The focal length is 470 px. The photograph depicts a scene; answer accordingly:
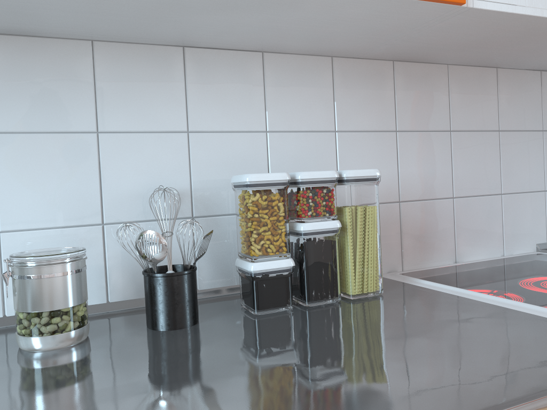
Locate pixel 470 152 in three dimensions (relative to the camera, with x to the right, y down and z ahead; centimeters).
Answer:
(60, -13, 135)

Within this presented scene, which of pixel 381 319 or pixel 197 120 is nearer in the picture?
pixel 381 319

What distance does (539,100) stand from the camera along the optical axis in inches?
57.3

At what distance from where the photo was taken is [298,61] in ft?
3.72

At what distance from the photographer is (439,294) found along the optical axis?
96cm

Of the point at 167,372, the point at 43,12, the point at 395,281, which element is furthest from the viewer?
the point at 395,281

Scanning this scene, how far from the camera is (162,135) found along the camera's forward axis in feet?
3.30

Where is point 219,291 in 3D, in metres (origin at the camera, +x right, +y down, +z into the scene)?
(-0.09, 0.20, 1.05)

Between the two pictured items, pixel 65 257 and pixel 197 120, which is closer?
pixel 65 257

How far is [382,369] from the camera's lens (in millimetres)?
592

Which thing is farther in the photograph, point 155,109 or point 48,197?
point 155,109

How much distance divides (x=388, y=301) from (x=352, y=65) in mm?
603

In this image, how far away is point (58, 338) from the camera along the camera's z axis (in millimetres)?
732

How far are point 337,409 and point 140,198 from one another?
0.64 metres

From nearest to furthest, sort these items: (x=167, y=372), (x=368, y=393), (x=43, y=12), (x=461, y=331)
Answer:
(x=368, y=393), (x=167, y=372), (x=461, y=331), (x=43, y=12)

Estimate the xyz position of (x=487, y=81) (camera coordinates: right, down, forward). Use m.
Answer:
(0.66, -0.34, 1.37)

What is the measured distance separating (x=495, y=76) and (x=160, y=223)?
107 cm

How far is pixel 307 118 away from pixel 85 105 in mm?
502

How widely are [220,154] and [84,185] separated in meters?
0.30

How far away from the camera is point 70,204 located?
0.94 meters

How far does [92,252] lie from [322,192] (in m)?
0.47

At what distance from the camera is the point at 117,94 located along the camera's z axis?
971 millimetres

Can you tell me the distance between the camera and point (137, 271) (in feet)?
3.24
